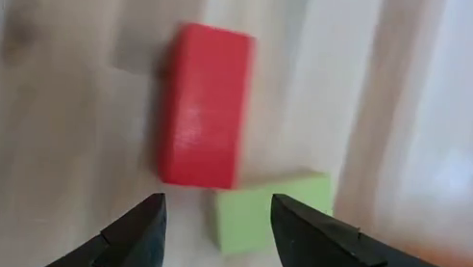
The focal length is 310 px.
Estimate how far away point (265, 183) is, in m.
0.161
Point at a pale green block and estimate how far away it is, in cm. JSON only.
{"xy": [242, 204], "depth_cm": 14.2}
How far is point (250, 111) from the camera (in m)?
0.155
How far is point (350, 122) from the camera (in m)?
0.172
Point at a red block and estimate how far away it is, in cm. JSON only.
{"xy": [206, 86], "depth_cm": 11.8}
